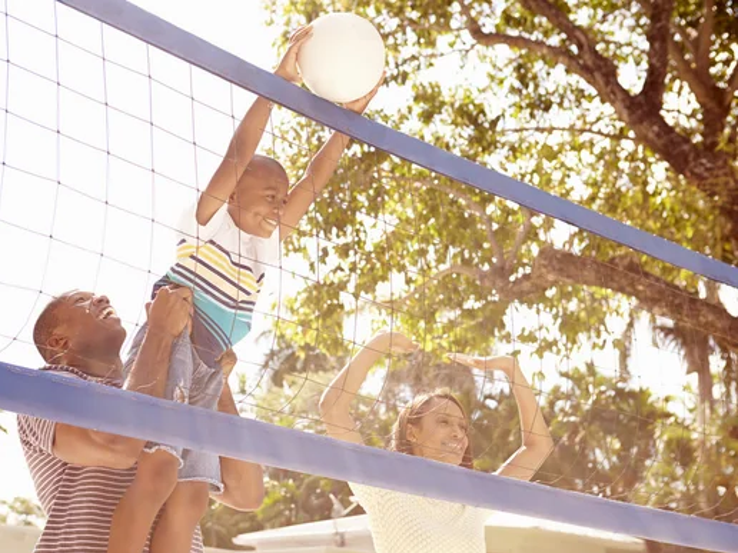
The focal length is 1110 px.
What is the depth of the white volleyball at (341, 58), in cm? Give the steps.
Opposite edges: (341, 12), (341, 104)
True size ≈ 25.8 cm
Size in the image = 104 − 12 = 92 px
Distance = focal length × true size / size in the image = 1110 × 25.8 / 92 = 311.3 cm
